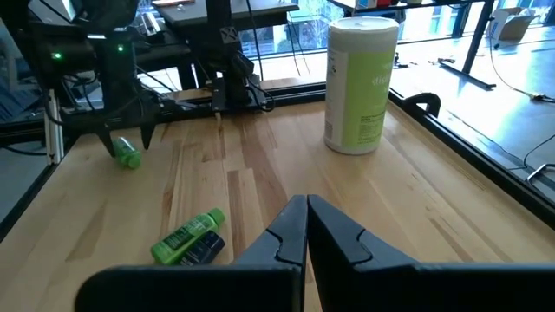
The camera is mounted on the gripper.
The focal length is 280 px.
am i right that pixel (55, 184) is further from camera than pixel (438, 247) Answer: Yes.
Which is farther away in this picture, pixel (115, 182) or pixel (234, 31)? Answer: Pixel (234, 31).
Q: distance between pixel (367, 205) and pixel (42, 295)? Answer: 41.5cm.
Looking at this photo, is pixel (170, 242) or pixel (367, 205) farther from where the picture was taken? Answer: Pixel (367, 205).
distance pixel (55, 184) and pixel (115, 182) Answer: 10.6cm.
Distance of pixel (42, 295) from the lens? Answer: 31.5cm.
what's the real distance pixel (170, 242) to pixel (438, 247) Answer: 32.8cm.
